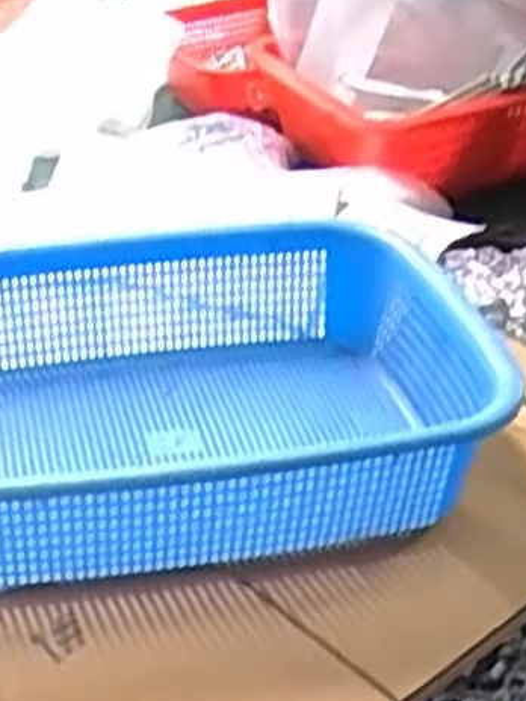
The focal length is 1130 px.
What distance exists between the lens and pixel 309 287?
63.2 centimetres

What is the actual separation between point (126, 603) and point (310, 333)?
223 mm

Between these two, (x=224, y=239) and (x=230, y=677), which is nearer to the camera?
(x=230, y=677)

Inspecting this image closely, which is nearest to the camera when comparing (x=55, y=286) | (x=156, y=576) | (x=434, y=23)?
(x=156, y=576)

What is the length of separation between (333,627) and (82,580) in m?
0.109

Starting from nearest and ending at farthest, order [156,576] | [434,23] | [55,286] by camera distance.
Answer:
[156,576]
[55,286]
[434,23]

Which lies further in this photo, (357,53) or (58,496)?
(357,53)

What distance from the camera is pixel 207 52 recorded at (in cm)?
105.7

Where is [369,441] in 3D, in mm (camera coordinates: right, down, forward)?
(43, 37, 457)

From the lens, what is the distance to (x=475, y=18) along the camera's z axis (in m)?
0.856

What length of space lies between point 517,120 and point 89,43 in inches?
16.29

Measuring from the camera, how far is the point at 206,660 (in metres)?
0.454

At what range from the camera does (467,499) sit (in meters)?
0.537

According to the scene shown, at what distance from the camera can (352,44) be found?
89.3 cm

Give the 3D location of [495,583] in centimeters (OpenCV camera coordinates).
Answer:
(10.0, 10.1, 49.1)

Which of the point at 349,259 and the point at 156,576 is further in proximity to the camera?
the point at 349,259

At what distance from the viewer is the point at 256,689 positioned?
440 mm

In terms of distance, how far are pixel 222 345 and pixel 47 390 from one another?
0.101 meters

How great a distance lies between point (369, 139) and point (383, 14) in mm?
97

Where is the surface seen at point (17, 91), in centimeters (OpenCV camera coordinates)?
(-22.6, -23.8, 103.2)

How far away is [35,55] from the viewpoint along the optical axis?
1.040 m

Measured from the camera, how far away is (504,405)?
0.479m

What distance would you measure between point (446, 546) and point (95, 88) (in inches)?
27.05
